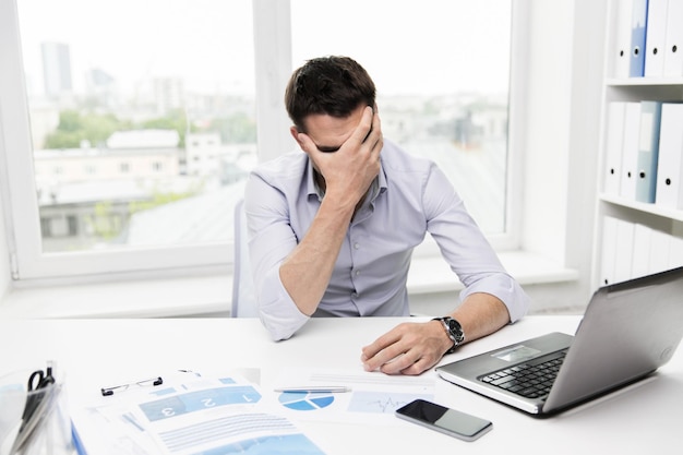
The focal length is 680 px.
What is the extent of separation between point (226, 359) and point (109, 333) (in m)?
0.31

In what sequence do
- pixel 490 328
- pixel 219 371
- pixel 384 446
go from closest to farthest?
1. pixel 384 446
2. pixel 219 371
3. pixel 490 328

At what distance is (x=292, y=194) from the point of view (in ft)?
5.49

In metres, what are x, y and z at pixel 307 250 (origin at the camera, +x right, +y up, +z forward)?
(-0.07, -0.05, 1.48)

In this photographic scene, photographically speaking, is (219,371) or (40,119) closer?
(219,371)

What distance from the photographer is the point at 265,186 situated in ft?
5.51

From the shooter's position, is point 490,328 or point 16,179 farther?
point 16,179

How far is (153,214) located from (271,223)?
1.04 m

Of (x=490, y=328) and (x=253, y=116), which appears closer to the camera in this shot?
(x=490, y=328)

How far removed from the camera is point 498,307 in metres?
1.44

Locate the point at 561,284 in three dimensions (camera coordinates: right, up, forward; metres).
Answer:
(0.84, -0.22, 2.59)

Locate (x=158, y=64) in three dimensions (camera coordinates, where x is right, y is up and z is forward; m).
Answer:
(-0.65, 0.58, 2.42)

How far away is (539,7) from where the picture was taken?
104 inches

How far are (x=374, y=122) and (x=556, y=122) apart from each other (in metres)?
1.22

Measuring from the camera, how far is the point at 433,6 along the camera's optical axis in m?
2.61

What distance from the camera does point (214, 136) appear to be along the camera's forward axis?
2.52 metres

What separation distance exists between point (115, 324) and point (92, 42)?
1256 millimetres

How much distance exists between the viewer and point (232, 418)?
0.96 m

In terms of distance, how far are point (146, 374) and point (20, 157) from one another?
1.42 metres

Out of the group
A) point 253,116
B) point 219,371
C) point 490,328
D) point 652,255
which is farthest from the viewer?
point 253,116

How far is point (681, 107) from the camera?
1.92 metres

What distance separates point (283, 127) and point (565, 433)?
5.68 ft

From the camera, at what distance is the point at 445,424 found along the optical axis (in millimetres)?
995
